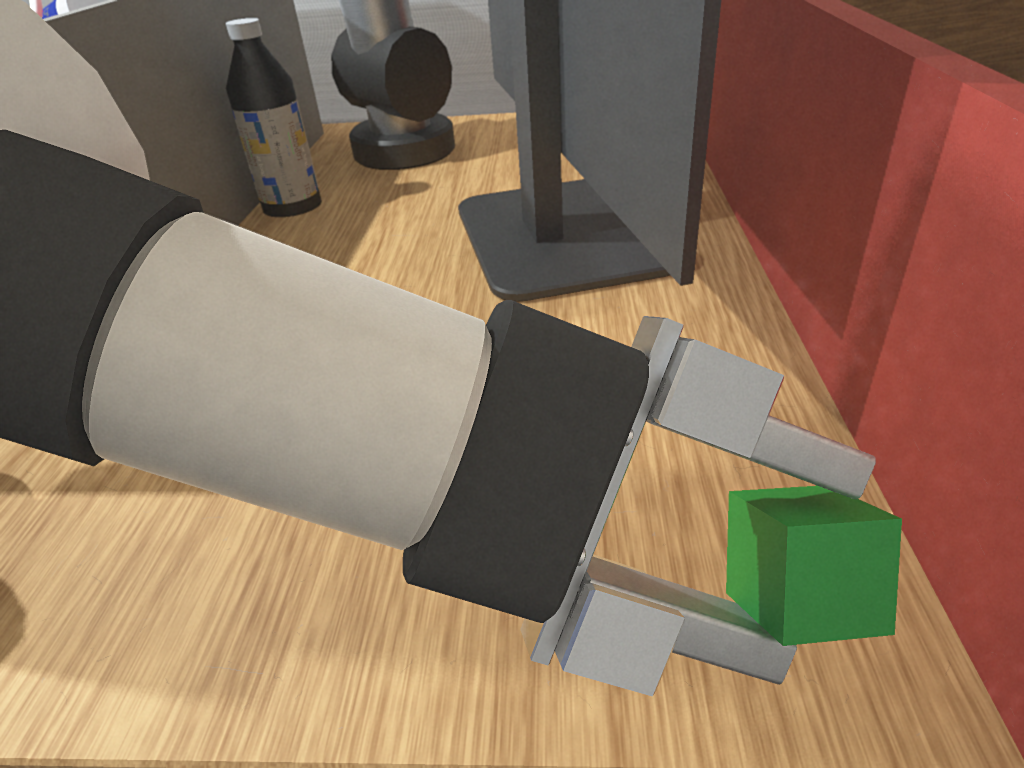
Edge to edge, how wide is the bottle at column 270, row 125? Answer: Roughly 63 mm
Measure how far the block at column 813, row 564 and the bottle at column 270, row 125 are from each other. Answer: Roughly 662 mm
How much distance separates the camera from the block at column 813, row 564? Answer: Roughly 187 mm
